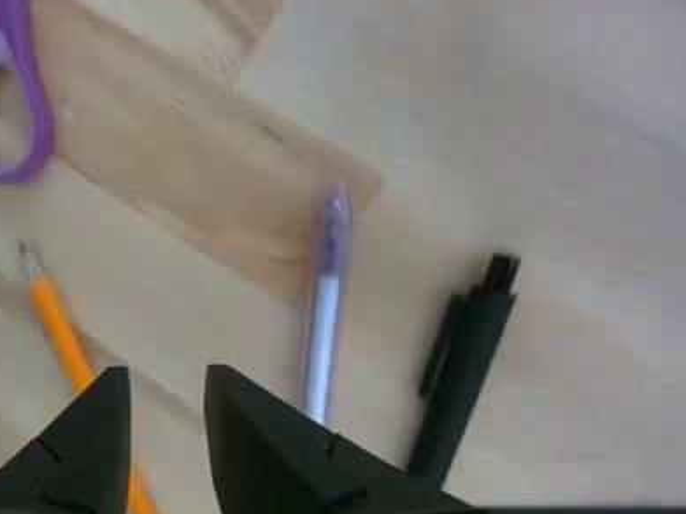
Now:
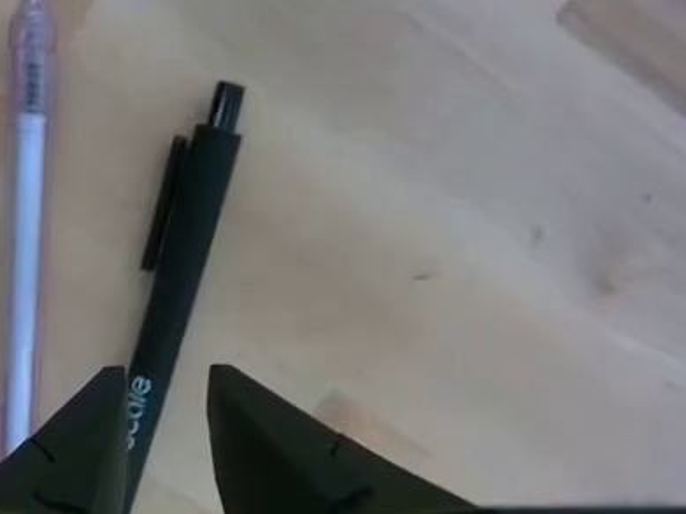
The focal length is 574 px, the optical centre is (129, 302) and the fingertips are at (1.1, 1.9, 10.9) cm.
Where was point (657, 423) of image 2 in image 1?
out of view
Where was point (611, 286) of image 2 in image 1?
out of view
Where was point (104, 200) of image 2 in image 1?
[386, 341]
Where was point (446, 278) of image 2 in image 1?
out of view
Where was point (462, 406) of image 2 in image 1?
out of view
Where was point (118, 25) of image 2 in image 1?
[406, 208]
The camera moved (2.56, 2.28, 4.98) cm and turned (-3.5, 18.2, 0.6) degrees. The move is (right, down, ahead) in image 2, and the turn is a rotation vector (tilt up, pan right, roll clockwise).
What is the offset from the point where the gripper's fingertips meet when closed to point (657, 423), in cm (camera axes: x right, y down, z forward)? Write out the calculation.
Same point in image 1: out of view, so can't triangulate
Estimated depth: about 13.4 cm
Right of the camera: about 12.5 cm
Down from the camera: about 2.9 cm
Offset = (right, down, depth) - fingertips = (12.5, 2.9, 13.4) - (1.1, 1.9, 10.9) = (11.4, 1.0, 2.5) cm
Between the fingers? no
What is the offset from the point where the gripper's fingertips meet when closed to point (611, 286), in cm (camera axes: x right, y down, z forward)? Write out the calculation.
Same point in image 1: out of view, so can't triangulate
Estimated depth: about 12.7 cm
Right of the camera = (x - centre x) * depth / focal length = (611 - 129) * 12.7 / 574 = 10.7 cm
Down from the camera = (y - centre y) * depth / focal length = (286 - 302) * 12.7 / 574 = -0.4 cm
Offset = (right, down, depth) - fingertips = (10.7, -0.4, 12.7) - (1.1, 1.9, 10.9) = (9.6, -2.3, 1.8) cm
Between the fingers? no
